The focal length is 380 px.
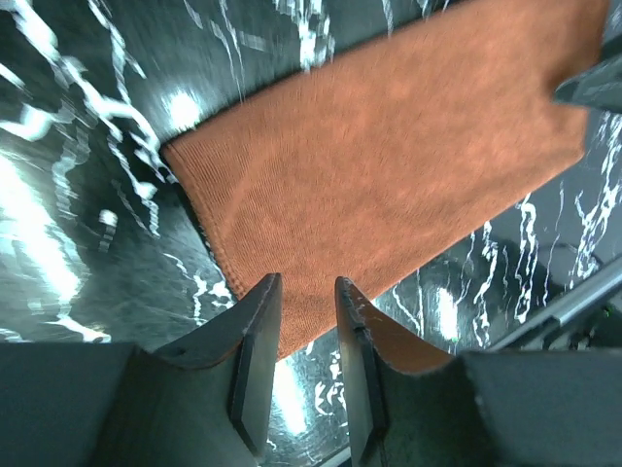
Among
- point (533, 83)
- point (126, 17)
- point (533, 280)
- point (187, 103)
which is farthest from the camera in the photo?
point (533, 280)

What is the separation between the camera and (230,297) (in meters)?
0.222

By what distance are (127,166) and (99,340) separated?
9.1cm

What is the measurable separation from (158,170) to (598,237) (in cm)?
46.7

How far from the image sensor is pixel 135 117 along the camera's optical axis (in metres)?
0.167

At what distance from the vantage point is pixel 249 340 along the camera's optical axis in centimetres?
8.2

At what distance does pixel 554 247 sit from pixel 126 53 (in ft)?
1.333

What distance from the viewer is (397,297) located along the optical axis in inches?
11.51

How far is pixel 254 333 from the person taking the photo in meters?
0.085

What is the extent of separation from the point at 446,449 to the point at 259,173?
0.534ft

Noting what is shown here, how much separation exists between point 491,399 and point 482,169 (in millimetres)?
263

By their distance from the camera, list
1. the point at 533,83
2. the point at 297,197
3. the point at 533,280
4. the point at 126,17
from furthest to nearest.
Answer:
the point at 533,280
the point at 533,83
the point at 297,197
the point at 126,17

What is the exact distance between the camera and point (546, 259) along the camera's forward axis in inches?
15.13

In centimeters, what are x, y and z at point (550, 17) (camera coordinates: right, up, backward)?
(15.5, 14.3, -24.4)

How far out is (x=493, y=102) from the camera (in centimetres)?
24.7

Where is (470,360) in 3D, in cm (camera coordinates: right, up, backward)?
(1.4, -1.1, -3.3)

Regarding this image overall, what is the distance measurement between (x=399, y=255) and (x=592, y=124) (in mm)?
245

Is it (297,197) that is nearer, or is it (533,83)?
(297,197)

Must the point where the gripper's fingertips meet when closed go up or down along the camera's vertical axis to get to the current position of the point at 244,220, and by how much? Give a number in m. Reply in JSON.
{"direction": "up", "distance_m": 0.028}

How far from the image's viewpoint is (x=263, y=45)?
182 mm

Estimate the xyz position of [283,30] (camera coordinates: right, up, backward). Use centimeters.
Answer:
(-1.4, 10.1, -18.4)

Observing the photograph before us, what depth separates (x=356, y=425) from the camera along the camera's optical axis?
0.260ft

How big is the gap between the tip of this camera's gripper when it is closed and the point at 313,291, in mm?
81

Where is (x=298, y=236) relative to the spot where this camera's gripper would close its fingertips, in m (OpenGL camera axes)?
(-0.006, 0.019, -0.063)

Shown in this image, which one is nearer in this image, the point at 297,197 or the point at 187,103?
the point at 187,103

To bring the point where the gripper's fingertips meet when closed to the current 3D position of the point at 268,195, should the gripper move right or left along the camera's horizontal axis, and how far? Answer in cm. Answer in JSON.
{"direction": "left", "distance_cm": 2.0}

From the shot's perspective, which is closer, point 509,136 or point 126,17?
point 126,17
